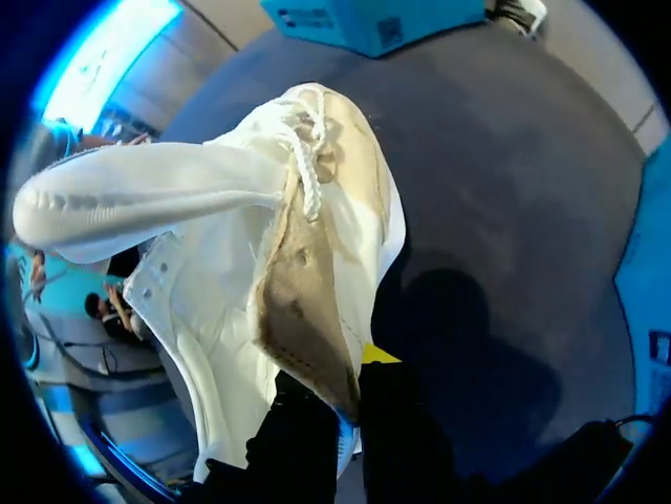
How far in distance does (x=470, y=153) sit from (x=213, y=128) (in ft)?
1.439

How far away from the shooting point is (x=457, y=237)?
6.56 inches

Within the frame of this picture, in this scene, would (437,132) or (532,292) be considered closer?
(532,292)

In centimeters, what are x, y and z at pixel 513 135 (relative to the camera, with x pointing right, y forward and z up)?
(16.8, 15.5, 12.6)

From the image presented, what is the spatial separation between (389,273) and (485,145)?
15.8 cm

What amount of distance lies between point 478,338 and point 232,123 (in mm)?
457

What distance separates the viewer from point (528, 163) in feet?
0.487

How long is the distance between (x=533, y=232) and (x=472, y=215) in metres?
0.062

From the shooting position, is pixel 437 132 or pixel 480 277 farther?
pixel 437 132

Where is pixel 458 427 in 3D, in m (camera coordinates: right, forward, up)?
(0.099, 0.140, -0.155)

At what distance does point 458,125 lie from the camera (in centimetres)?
17.5

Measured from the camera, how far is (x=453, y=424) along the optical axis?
0.466 ft

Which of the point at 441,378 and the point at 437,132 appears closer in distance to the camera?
the point at 441,378

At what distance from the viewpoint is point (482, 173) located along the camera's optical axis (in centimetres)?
16.4

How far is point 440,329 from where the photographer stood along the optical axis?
6.38 inches

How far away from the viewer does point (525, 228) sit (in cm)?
14.7

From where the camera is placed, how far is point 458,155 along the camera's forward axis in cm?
17.3
